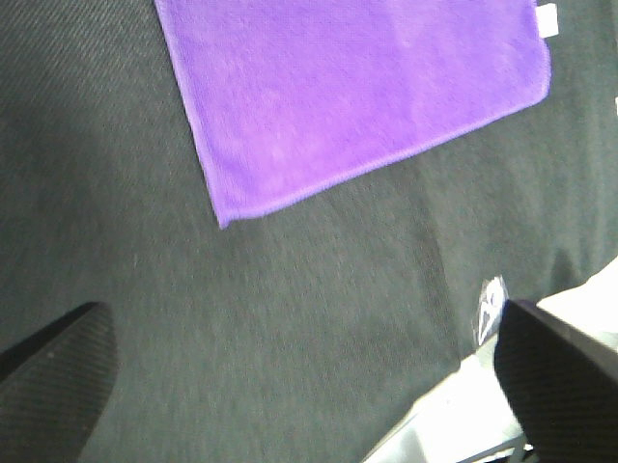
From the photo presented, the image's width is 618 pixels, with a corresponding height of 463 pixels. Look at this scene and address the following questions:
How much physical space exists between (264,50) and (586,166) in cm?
35.5

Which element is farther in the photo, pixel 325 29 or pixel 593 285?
pixel 593 285

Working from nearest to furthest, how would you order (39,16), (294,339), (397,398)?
(39,16), (294,339), (397,398)

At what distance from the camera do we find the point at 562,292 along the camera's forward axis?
45.1 centimetres

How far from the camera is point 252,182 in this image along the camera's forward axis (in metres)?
0.275

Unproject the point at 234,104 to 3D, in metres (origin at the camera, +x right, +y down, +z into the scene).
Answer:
(-0.041, -0.059, 0.268)

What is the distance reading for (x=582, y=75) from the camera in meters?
0.457

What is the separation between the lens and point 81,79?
22.7 centimetres

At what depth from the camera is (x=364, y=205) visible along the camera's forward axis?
1.048ft

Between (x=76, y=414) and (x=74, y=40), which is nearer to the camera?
(x=76, y=414)

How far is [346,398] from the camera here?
0.314 metres

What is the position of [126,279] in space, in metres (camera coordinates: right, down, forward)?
(-0.090, 0.034, 0.238)

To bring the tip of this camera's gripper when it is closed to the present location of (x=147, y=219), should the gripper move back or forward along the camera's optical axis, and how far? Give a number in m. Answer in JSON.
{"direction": "forward", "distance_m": 0.123}

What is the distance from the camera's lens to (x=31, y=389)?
0.085m

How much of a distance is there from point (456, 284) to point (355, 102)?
0.163 meters

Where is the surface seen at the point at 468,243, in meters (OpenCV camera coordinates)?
(0.127, 0.026, 0.377)

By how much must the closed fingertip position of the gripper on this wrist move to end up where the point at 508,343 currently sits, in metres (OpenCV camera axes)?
(0.049, 0.001, -0.004)

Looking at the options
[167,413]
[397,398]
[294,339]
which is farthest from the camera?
[397,398]

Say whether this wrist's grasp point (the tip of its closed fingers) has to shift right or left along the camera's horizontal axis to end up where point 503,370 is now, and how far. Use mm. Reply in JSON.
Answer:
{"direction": "right", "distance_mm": 49}

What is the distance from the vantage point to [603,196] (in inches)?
19.14

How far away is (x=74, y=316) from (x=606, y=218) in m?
0.526

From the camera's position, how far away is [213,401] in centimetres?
26.4

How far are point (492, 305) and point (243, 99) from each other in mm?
267

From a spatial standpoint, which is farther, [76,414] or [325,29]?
[325,29]

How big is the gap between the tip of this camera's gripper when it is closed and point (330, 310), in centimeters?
18.9

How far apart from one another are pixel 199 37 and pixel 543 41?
0.316 m

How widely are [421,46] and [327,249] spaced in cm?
16.3
